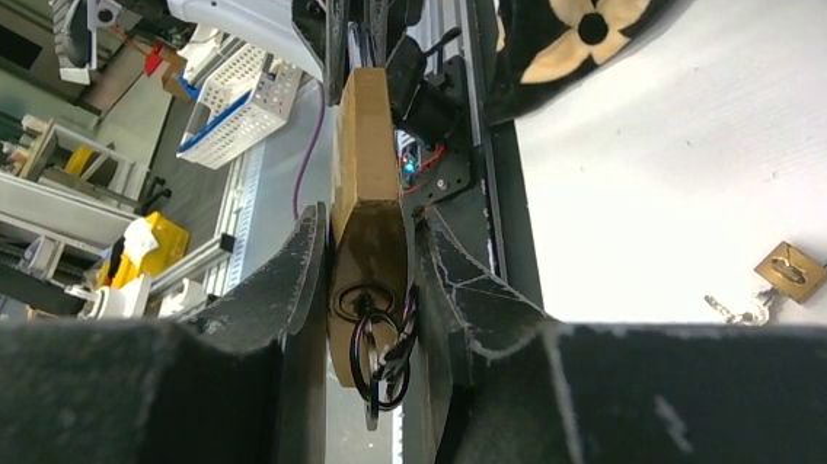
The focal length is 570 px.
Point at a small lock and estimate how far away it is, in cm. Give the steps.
Location: (789, 269)
Edges: (778, 290), (806, 254)
Size in pixels = sqrt((806 - 778)**2 + (290 - 254)**2) = 46 px
Real size ~ 2.7 cm
Depth = focal length * real size / size in pixels = 570 * 2.7 / 46 = 33.5 cm
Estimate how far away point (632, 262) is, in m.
0.43
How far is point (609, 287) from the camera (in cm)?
43.5
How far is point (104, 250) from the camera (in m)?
3.78
